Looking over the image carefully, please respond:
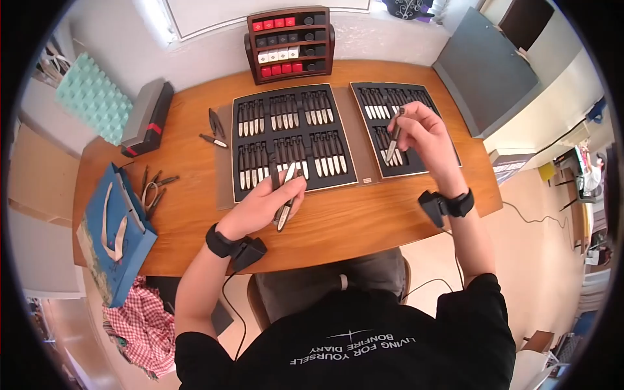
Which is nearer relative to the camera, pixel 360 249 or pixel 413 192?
pixel 360 249

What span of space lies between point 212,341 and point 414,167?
1.667 ft

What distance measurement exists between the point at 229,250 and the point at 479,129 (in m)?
0.67

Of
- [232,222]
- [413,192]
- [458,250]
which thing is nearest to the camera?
[232,222]

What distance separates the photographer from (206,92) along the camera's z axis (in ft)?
1.41

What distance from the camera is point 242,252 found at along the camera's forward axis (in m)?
0.28

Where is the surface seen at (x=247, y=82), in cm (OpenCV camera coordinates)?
(-17.2, -28.9, 43.8)

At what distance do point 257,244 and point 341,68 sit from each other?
47.7cm

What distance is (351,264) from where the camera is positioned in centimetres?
49.8

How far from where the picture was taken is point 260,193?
257 mm

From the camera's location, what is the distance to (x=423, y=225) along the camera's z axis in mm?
358

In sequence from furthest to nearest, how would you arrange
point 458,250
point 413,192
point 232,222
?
point 413,192
point 458,250
point 232,222

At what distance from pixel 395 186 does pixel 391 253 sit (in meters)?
0.24

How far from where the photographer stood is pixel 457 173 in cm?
23.7

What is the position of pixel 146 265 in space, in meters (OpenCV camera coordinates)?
(-0.388, 0.167, 0.317)

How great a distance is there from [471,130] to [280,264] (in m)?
0.59

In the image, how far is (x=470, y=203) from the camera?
241 millimetres

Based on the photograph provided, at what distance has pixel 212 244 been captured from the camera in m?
0.26

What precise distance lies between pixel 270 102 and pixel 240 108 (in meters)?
0.07

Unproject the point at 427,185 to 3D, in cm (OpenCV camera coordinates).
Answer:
(24.3, -1.9, 38.0)

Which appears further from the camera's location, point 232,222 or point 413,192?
point 413,192

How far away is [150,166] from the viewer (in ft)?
1.20

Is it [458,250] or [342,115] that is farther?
[342,115]
